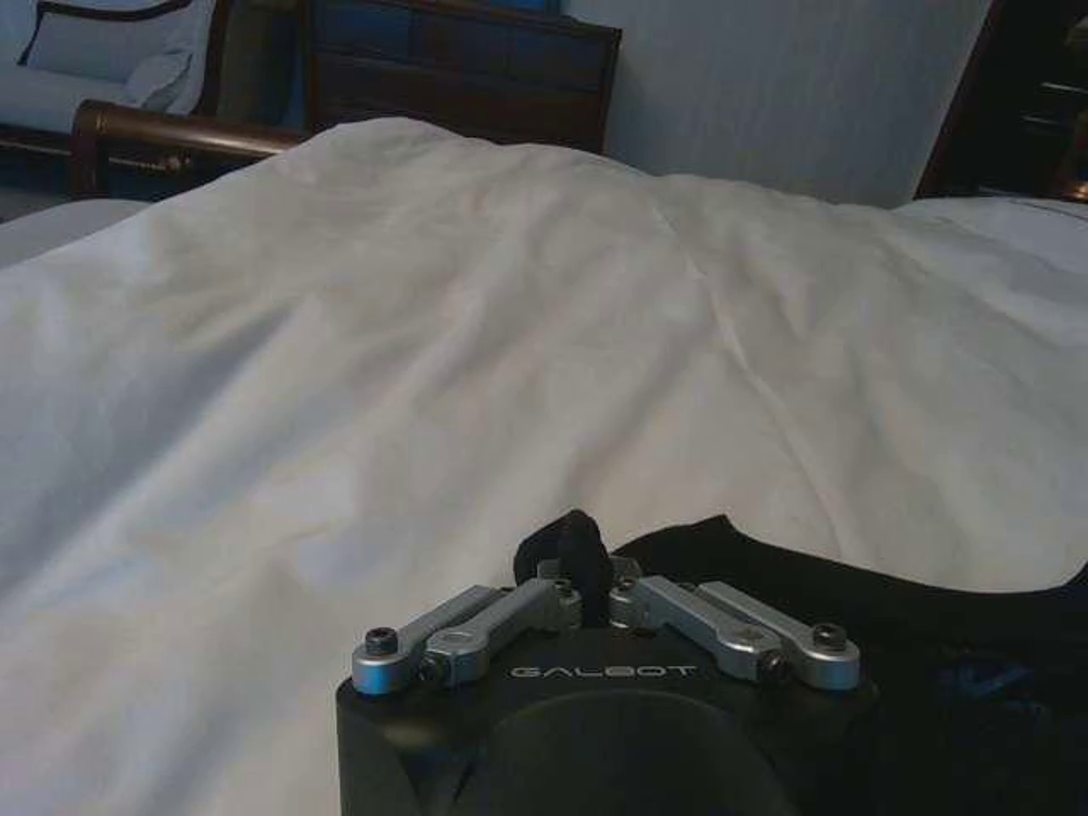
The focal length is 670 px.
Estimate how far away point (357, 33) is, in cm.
238.5
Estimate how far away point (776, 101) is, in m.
2.971
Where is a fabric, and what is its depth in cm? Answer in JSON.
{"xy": [300, 395], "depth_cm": 33.5}
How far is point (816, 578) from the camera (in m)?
0.263
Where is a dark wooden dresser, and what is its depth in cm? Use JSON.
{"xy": [500, 75], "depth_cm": 246.1}
